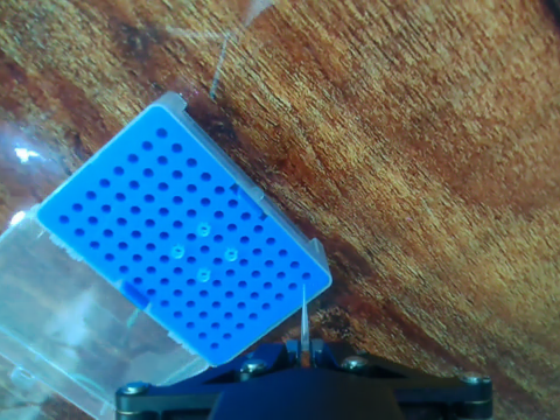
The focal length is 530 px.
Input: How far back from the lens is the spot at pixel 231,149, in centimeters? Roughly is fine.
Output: 27 cm
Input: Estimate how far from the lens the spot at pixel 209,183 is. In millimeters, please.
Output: 245 mm
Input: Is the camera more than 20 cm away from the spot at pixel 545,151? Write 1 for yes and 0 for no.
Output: 1
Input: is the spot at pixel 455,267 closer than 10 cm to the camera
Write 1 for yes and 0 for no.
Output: 0
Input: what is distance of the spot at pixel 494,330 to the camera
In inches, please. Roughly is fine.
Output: 13 in
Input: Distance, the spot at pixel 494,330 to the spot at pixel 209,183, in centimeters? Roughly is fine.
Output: 20 cm
